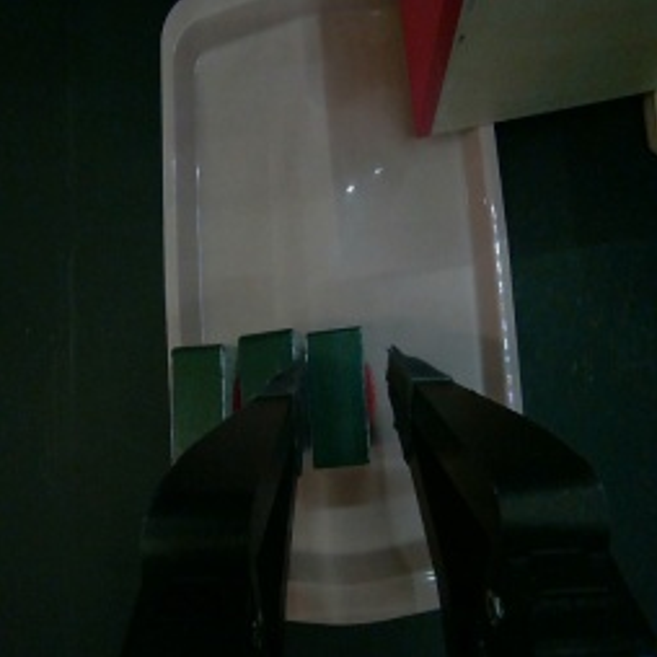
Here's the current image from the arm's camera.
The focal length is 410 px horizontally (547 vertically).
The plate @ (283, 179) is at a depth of 18.7 centimeters.
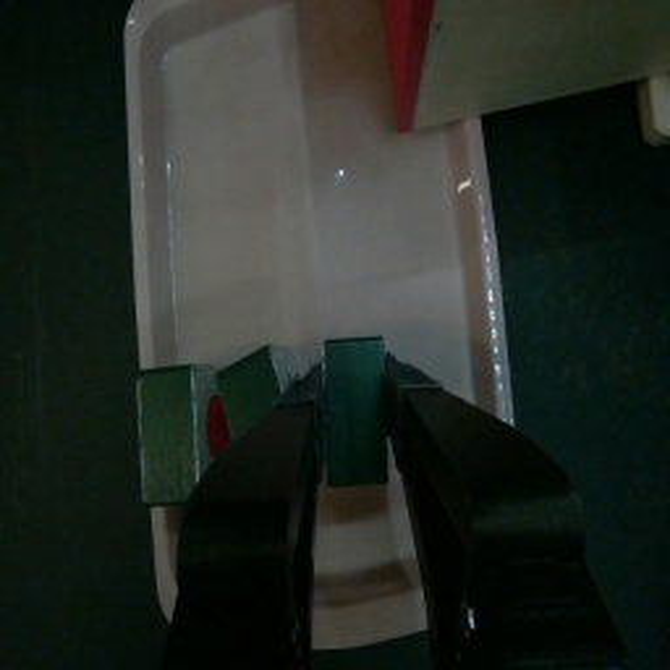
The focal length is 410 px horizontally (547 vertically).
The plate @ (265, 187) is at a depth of 17.7 centimeters.
